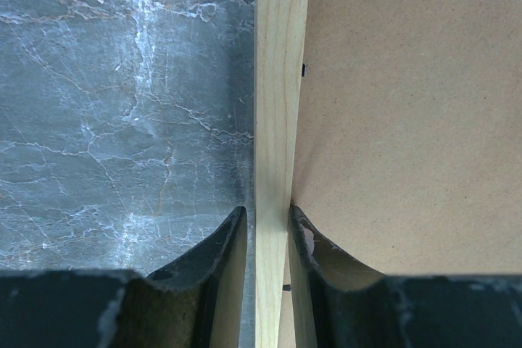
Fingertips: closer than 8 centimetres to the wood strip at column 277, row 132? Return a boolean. true
